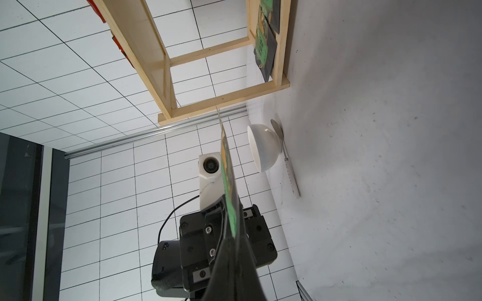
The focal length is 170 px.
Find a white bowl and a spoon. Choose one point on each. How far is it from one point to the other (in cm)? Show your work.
White bowl: pixel (263, 148), depth ≈ 38.9 cm
Spoon: pixel (288, 166), depth ≈ 38.7 cm
Difference across the image ≈ 6.8 cm
Depth difference = 38.9 - 38.7 = 0.2 cm
Distance = sqrt(difference across the image^2 + depth difference^2) = sqrt(6.8^2 + 0.2^2) = 6.8 cm
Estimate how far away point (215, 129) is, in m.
0.86
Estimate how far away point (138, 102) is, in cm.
64.5
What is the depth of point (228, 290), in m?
0.06
